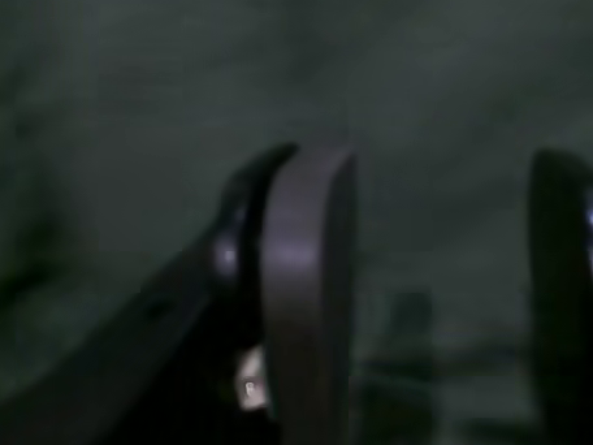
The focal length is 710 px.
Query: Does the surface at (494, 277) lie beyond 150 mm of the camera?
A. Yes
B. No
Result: A
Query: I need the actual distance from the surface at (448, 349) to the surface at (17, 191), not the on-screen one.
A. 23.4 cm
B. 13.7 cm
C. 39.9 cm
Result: B
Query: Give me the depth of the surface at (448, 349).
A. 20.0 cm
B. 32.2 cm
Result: A
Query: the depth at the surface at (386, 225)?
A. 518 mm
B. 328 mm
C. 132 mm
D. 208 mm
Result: D
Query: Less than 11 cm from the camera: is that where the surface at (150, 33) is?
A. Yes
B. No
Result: B
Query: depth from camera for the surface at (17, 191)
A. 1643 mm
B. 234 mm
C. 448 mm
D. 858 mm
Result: B
